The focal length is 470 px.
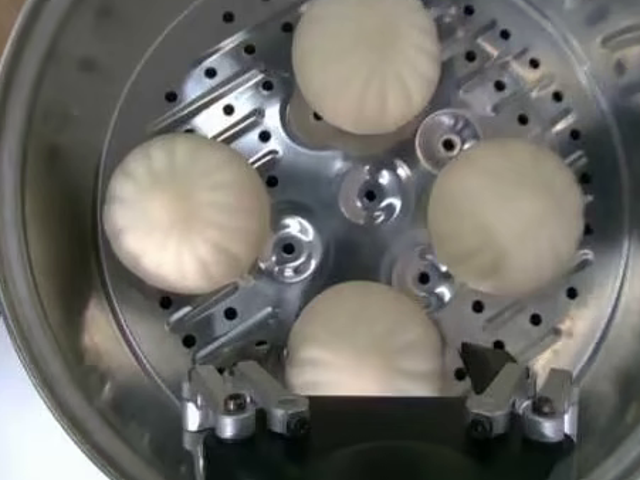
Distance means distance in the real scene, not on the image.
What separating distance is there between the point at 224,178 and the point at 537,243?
0.143 meters

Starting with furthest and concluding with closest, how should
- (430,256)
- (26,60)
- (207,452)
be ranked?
1. (430,256)
2. (26,60)
3. (207,452)

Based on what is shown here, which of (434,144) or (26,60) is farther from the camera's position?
(434,144)

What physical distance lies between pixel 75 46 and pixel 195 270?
11.3 centimetres

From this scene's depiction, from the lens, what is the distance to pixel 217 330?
0.812ft

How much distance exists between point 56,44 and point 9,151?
4.9 centimetres

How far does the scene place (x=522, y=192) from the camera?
7.85 inches

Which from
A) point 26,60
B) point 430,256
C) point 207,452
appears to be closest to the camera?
point 207,452

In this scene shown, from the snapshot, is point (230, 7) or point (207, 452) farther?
point (230, 7)

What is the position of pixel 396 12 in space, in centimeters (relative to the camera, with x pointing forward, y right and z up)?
(21.6, 3.6, 10.7)

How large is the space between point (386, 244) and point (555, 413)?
12.2 centimetres

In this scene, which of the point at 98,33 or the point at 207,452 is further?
the point at 98,33

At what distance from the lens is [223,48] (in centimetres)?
26.2

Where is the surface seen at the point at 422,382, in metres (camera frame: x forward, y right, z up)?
(0.221, 0.050, -0.069)

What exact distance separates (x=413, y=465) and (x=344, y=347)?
0.094 metres

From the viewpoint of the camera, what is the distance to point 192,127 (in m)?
0.259

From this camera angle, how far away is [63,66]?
8.33 inches

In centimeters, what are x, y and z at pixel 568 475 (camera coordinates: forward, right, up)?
(13.1, 7.3, -6.9)

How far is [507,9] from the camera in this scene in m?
0.243

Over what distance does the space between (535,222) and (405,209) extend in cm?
6.9

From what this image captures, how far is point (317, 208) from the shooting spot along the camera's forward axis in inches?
9.80

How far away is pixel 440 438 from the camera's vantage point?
5.57 inches

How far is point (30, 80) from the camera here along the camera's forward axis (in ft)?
0.647
